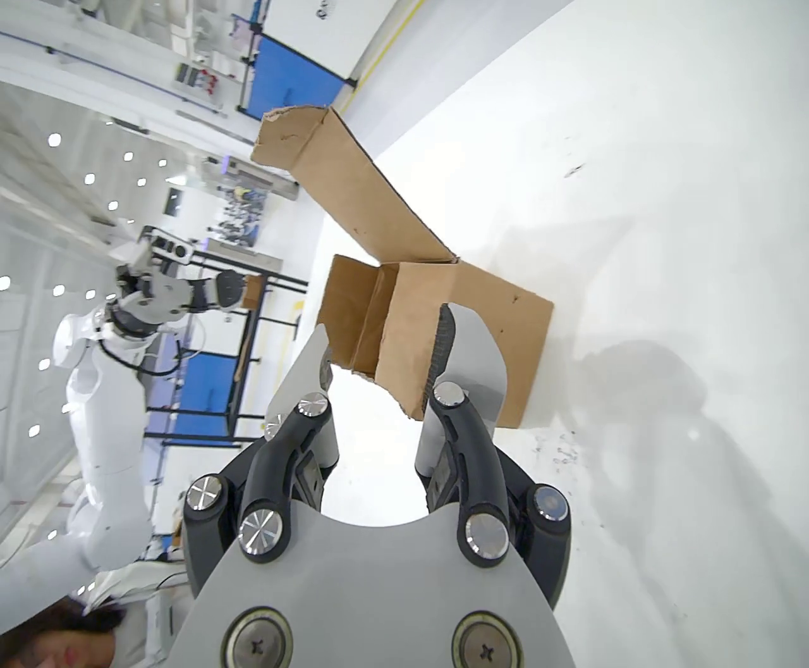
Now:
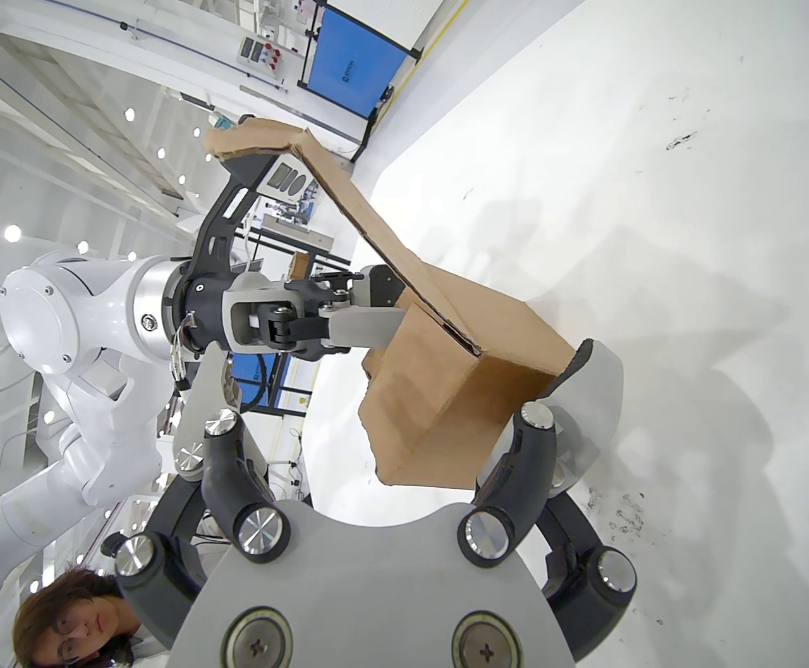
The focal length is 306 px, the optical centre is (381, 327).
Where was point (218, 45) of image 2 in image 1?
[152, 70]
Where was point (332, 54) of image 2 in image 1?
[270, 81]
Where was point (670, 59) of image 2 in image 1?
[565, 107]
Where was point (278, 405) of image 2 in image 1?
[237, 433]
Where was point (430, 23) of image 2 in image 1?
[364, 55]
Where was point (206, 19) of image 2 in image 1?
[138, 44]
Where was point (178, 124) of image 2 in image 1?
[108, 148]
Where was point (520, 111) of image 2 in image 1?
[456, 144]
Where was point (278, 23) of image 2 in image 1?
[212, 49]
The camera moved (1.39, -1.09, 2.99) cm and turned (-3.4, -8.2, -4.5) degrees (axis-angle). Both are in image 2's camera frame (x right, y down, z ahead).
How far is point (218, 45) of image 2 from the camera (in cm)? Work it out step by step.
In image 1: (152, 70)
Lens distortion: too large to triangulate
Estimated depth ≈ 307.6 cm
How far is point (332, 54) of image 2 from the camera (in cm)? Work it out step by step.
In image 1: (270, 81)
Lens distortion: too large to triangulate
Estimated depth ≈ 304.8 cm
